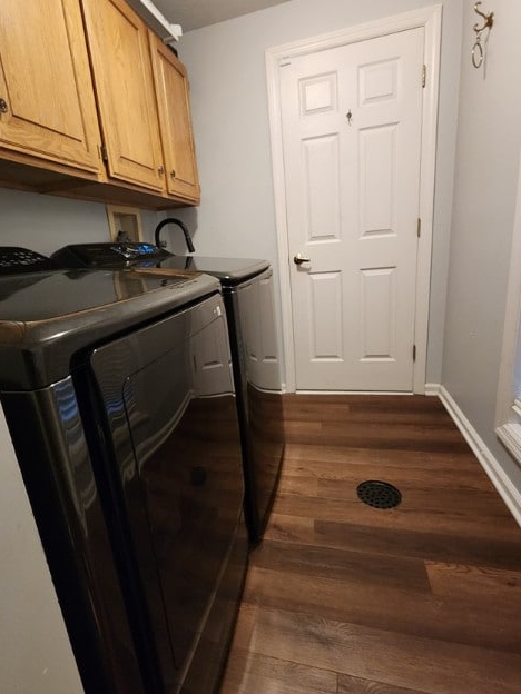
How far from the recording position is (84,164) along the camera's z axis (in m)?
1.20

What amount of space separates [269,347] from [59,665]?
123 centimetres

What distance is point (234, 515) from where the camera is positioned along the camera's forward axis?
3.45ft

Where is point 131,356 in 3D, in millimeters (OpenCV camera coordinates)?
(-207, 15, 533)

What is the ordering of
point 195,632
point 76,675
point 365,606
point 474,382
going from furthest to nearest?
point 474,382 → point 365,606 → point 195,632 → point 76,675

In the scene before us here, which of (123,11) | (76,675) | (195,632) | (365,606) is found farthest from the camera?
(123,11)

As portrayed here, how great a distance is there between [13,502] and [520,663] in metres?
1.29

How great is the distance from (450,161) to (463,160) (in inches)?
6.6

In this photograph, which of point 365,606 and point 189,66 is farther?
point 189,66

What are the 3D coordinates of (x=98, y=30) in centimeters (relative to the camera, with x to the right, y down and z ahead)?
(-63, -123, 125)

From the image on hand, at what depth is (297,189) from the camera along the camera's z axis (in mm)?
2234

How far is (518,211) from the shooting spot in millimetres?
1323

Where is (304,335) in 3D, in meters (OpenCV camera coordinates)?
(0.31, -0.09, 2.51)

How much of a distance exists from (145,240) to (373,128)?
158 cm

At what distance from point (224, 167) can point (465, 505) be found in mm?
2317

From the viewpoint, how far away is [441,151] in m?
2.03

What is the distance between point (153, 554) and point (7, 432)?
1.20 feet

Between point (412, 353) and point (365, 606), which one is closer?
point (365, 606)

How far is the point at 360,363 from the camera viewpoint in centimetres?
249

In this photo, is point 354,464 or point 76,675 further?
point 354,464

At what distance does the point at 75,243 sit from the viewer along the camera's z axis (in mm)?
1636

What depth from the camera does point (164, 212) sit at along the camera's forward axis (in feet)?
7.91

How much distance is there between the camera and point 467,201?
6.08 feet
